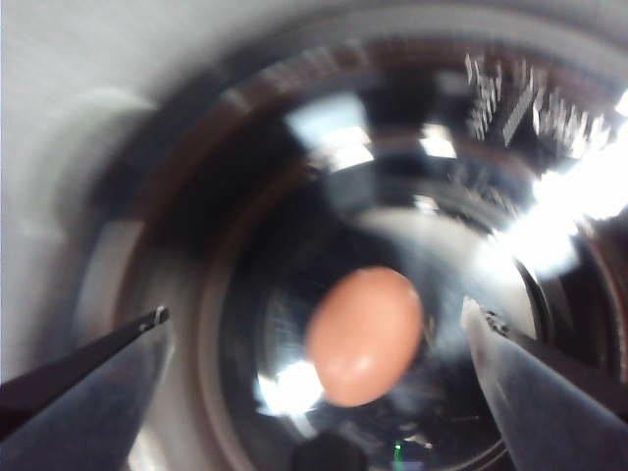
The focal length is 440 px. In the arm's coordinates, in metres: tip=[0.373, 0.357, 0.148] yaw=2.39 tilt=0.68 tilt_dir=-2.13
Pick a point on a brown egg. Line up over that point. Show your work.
Brown egg: pixel (365, 329)
Spot straight below the gripper: (336, 331)
Gap right in the picture ≈ 0.011 m
Gap up in the picture ≈ 0.000 m
Picture right, in the arm's axes = (cos(yaw), sin(yaw)) = (cos(2.39), sin(2.39)) = (-0.731, 0.683)
Picture up, in the arm's axes = (-sin(yaw), cos(yaw)) = (-0.683, -0.731)
Move = gap right · picture right + gap up · picture up = 0.011 · (-0.731, 0.683) + 0.000 · (-0.683, -0.731) = (-0.008, 0.008) m
Target = tip + move = (0.373, 0.357) + (-0.008, 0.008) = (0.365, 0.365) m
Length of the move = √((-0.008)² + 0.008²) = 0.011 m
Already lined up (within 0.02 m)? 0.011 < 0.02, so yes
